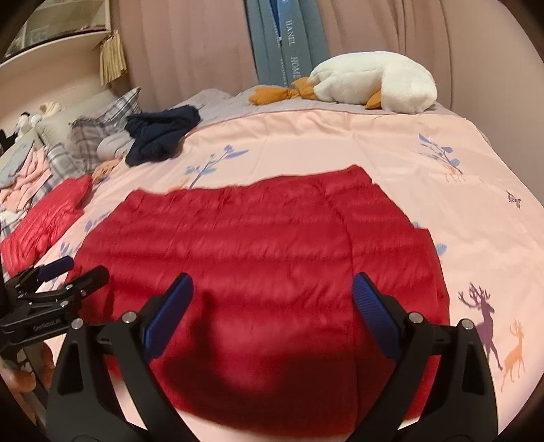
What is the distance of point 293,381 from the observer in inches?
3.60

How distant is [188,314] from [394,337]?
0.119 m

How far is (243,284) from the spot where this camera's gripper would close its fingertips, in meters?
0.021

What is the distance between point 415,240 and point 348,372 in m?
0.115

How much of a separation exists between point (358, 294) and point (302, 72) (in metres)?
1.348

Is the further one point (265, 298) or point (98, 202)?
point (98, 202)

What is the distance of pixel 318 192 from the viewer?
0.222 metres

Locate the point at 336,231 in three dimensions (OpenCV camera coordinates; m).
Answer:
(0.049, 0.011, 0.156)

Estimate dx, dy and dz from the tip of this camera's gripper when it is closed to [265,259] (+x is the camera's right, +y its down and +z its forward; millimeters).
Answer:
(-6, -7, 13)

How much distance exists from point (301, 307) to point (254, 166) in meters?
0.379

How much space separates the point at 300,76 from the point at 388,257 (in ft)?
4.323

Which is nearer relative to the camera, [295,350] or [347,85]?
[295,350]

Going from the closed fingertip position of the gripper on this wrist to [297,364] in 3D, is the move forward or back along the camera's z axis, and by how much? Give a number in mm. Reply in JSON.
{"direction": "back", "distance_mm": 32}

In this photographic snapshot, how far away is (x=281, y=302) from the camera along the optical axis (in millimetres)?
123

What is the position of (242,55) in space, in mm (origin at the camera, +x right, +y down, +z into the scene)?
(-185, -1004, 1016)

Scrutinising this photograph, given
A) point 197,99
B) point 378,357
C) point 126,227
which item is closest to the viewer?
point 378,357

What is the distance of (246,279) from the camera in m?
0.133

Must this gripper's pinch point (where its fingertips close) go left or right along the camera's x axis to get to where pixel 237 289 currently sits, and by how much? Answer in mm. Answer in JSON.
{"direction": "left", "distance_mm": 24}

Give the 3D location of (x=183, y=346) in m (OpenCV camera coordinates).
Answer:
(-0.057, 0.083, 0.107)

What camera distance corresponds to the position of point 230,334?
0.364 ft

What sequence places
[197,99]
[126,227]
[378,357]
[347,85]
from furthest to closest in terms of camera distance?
[197,99] > [347,85] > [126,227] > [378,357]

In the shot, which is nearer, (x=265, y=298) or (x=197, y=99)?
(x=265, y=298)

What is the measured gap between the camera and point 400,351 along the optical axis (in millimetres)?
55

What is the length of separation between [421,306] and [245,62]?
1.421m

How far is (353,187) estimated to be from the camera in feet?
0.742

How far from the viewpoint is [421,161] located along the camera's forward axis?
362 mm

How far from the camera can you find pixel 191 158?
58.5 cm
